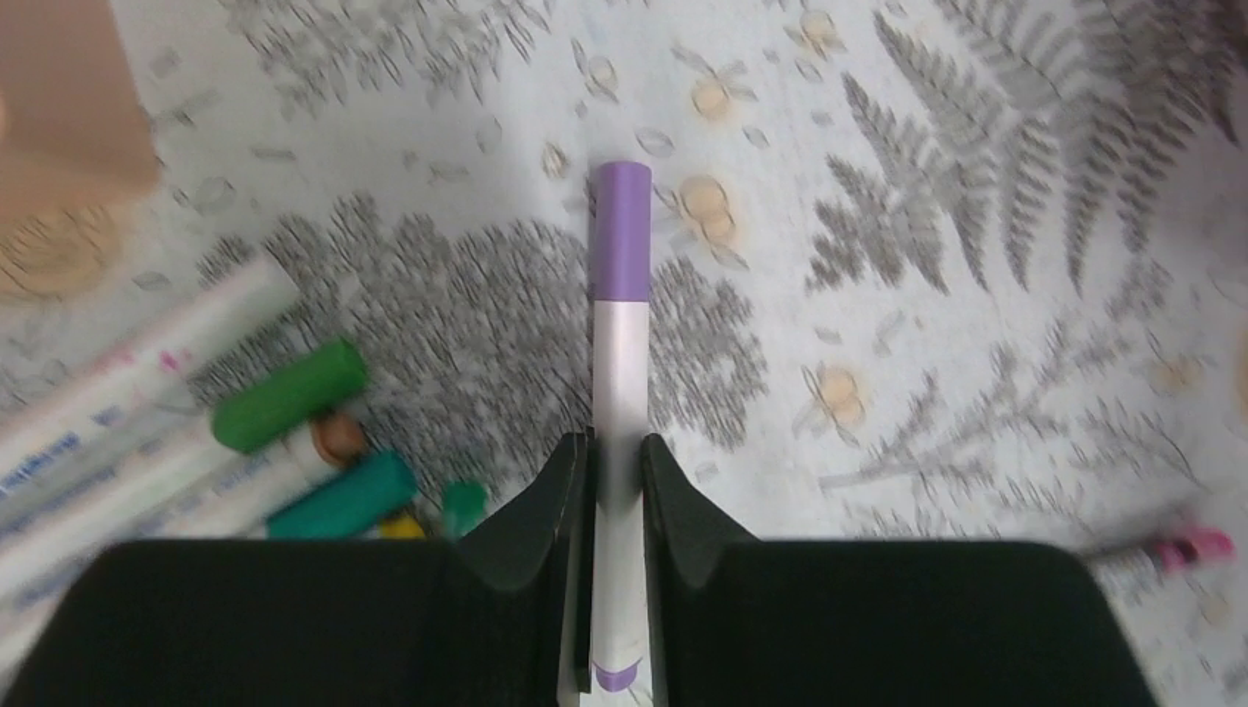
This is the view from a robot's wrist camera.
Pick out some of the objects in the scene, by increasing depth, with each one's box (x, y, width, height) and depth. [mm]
beige box: [0, 0, 159, 218], 116 mm
white marker: [0, 255, 299, 262], 124 mm
white marker: [0, 414, 365, 261], 129 mm
teal marker: [252, 451, 166, 88], 134 mm
pink pen: [1088, 527, 148, 52], 182 mm

